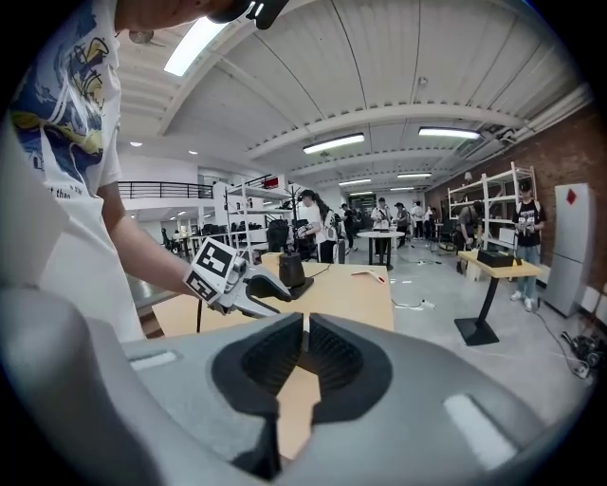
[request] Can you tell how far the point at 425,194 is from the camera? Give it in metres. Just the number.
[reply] 4.924
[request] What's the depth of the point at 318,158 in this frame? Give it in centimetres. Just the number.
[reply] 376.4
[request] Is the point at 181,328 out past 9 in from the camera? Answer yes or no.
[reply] yes
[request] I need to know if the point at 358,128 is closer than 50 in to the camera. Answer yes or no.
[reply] no
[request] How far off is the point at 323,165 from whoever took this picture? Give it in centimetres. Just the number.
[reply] 407.3
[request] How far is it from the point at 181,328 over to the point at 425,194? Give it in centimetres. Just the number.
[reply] 762.5
